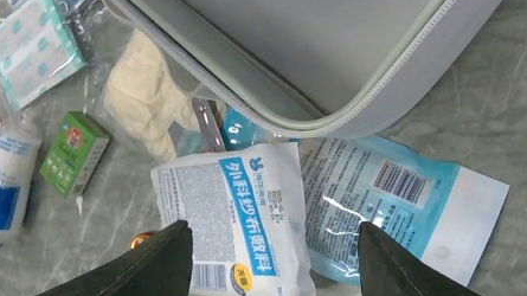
Given the gripper's current pointing direction, how far ahead of the fingertips is the white packet @ <240, 201>? -> 8 cm
Is the white packet @ <240, 201> leftward or rightward of the gripper? -> left
Can you confirm the blue packet @ <438, 207> lies to the right of the end effector? -> yes
What is the Euclidean distance from the gripper fingertips to the small green box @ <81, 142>? -> 25 cm
